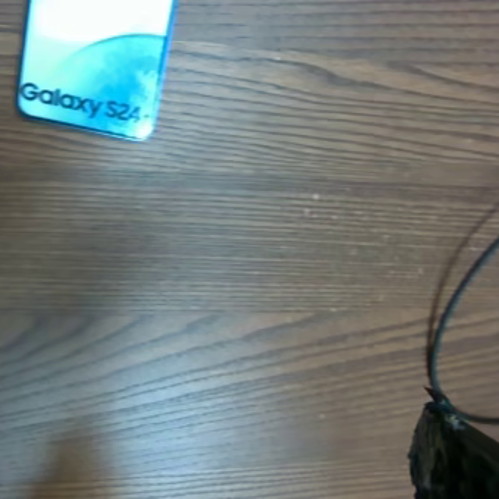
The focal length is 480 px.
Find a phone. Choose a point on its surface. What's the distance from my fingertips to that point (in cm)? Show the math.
Where the fingertips would meet: at (182, 434), depth ~ 9.5 cm
Phone: at (96, 41), depth ~ 25.3 cm
Forward = object depth - fingertip depth = 25.3 - 9.5 = 15.8 cm
Right of the fingertips ~ -4.8 cm
Down from the fingertips ~ -15.3 cm
Straight-line distance = sqrt(forward**2 + right**2 + down**2) = sqrt(15.8**2 + (-4.8)**2 + (-15.3)**2) = 22.5 cm
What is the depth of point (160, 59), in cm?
26.1
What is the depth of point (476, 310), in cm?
35.3
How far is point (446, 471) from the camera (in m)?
0.083
